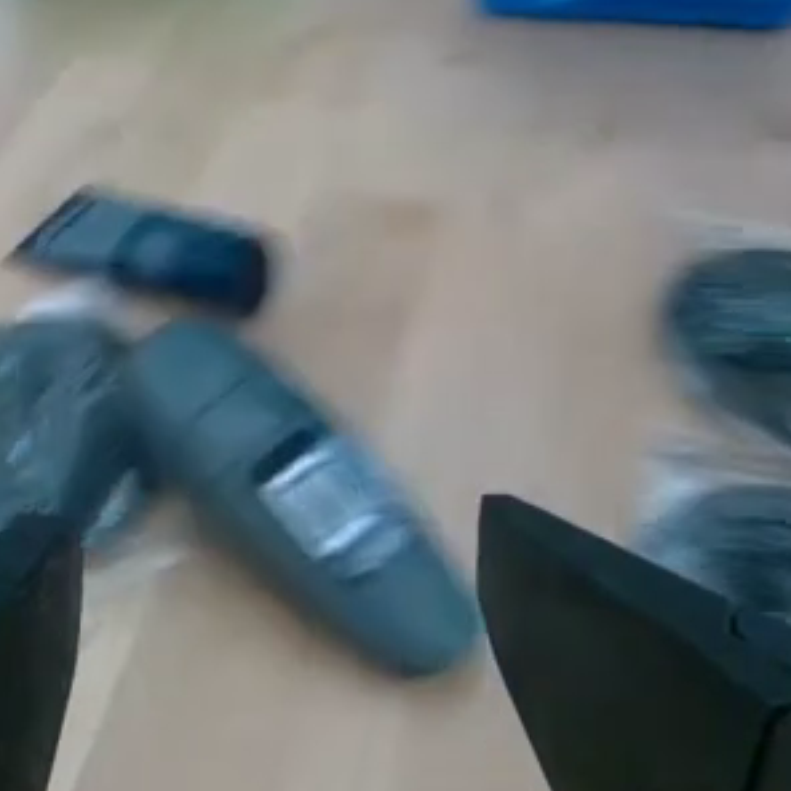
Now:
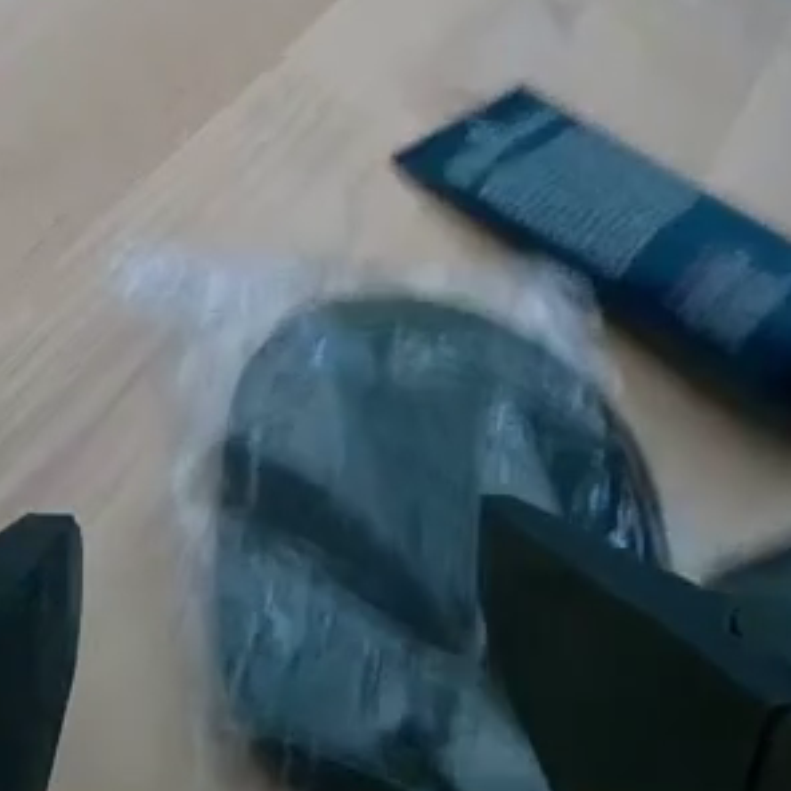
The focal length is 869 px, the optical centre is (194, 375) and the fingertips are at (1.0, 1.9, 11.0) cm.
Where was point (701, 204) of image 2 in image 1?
[143, 217]
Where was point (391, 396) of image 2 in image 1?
out of view
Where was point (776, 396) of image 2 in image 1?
[197, 296]
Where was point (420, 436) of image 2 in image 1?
[9, 396]
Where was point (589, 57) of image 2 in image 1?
[129, 153]
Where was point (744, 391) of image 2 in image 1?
[185, 299]
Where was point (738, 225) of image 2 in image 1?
[157, 219]
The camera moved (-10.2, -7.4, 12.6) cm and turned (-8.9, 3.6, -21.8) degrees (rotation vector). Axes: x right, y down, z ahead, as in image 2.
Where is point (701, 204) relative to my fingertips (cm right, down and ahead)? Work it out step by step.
Same point in image 1: (143, 217)
Lens distortion: small
Without the rotation = (143, 217) rotated by (8.9, -3.6, 21.8) degrees = (177, 56)
Parallax in x = 177 - 701 = -524 px
Pixels from centre = 177 - 194 = -17 px
Depth = (focal length × move right - pixels from centre × move ahead) / parallax = (869 × (-10.2) - (-17) × 12.6) / (-524) = (-8863.8 - (-214.2)) / (-524) = -8649.6 / (-524) = 16.5 cm
Right of the camera = (x - centre x) × depth / focal length = (701 - 194) × 16.5 / 869 = 9.6 cm
Down from the camera = (y - centre y) × depth / focal length = (204 - 375) × 16.5 / 869 = -3.2 cm
From the fingertips = (right, down, depth) - fingertips = (9.6, -3.2, 16.5) - (1.0, 1.9, 11.0) = (8.6, -5.1, 5.5) cm
Would closing now pinch that exact spot? no
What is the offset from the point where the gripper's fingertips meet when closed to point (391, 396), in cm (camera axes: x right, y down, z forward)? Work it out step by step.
Same point in image 1: out of view, so can't triangulate
Depth by eye ≈ 14.8 cm
Right of the camera = (x - centre x) × depth / focal length = (391 - 194) × 14.8 / 869 = 3.4 cm
Down from the camera = (y - centre y) × depth / focal length = (396 - 375) × 14.8 / 869 = 0.4 cm
From the fingertips = (right, down, depth) - fingertips = (3.4, 0.4, 14.8) - (1.0, 1.9, 11.0) = (2.4, -1.5, 3.8) cm
Would closing now pinch that exact spot? no
